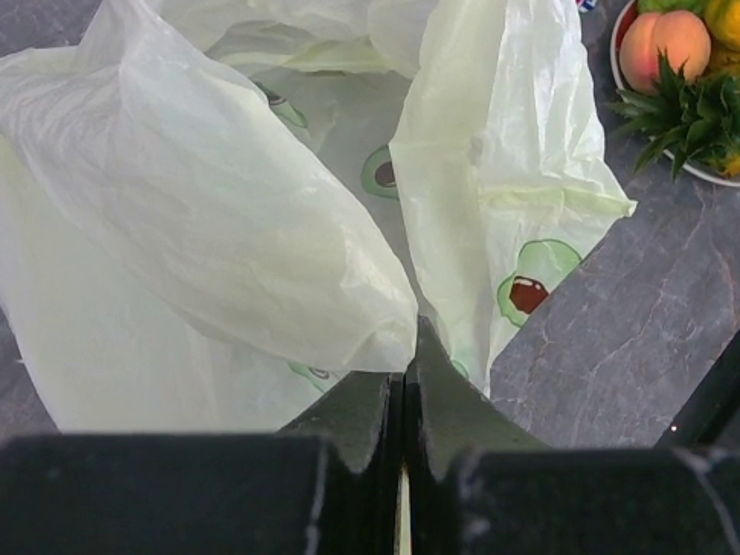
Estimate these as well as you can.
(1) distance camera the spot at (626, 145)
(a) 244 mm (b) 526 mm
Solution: b
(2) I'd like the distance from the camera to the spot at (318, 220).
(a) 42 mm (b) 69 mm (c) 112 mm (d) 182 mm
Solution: c
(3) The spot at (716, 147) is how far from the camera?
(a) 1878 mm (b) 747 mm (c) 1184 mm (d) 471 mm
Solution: d
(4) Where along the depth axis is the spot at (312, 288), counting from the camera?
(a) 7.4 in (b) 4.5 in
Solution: b
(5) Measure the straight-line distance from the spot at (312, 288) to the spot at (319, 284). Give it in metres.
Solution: 0.002 m.
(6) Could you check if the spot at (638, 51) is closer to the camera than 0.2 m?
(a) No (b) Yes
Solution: a
